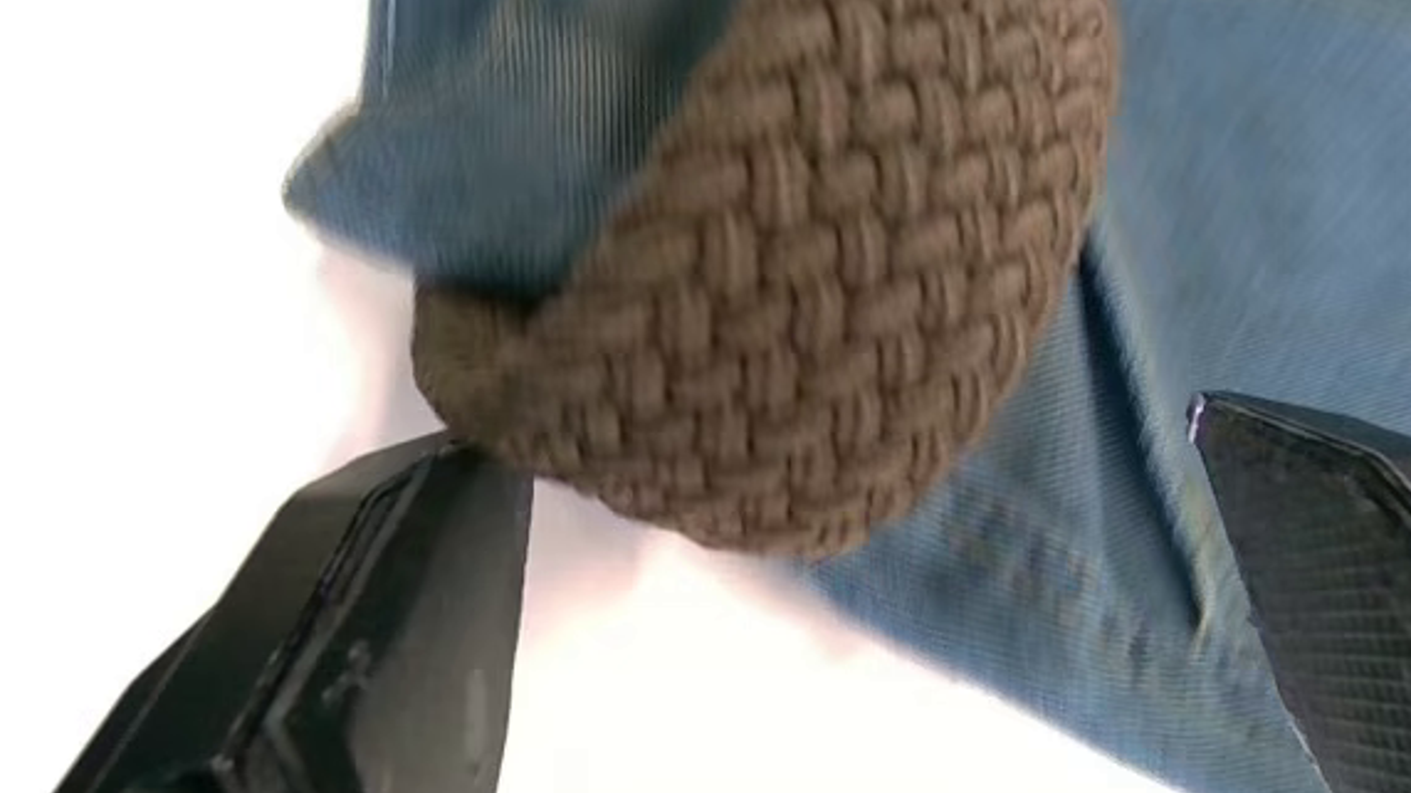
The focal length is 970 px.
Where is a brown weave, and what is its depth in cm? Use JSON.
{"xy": [809, 307], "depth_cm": 6.9}
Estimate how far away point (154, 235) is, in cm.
13.3
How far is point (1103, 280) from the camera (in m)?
0.142
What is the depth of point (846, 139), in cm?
6.9
